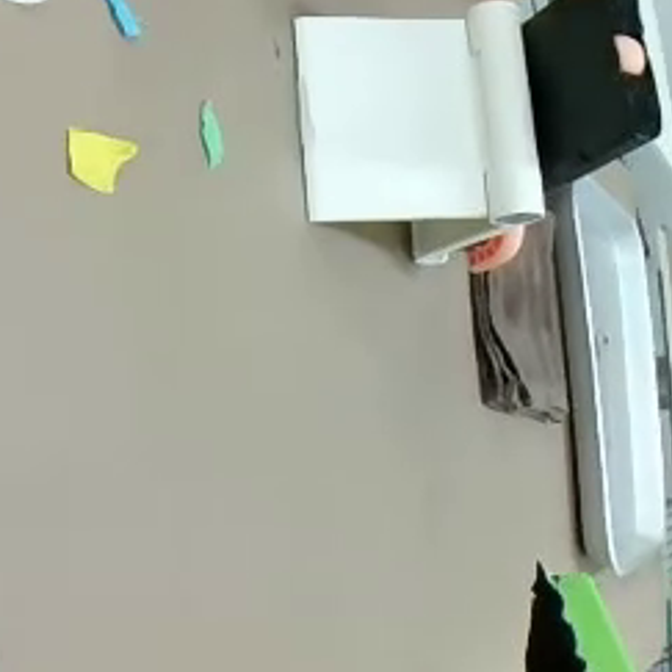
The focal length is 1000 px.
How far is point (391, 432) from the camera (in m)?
0.503
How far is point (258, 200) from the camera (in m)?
0.418
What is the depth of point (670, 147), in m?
1.713
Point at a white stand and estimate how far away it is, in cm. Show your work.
Location: (416, 106)
Endpoints: (305, 146), (531, 126)
Apparent size = sqrt((531 - 305)^2 + (146 - 126)^2) = 227 px
True size: about 10.8 cm
Depth = focal length * true size / apparent size = 1000 * 10.8 / 227 = 47.6 cm
